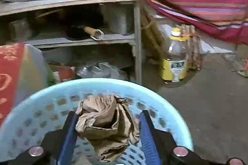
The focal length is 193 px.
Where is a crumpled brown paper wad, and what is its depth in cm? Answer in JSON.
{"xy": [107, 125], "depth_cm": 12.8}
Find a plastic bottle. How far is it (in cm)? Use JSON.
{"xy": [174, 60], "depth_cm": 100.4}
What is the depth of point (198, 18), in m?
1.11
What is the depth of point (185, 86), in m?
1.07
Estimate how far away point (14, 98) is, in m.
0.33
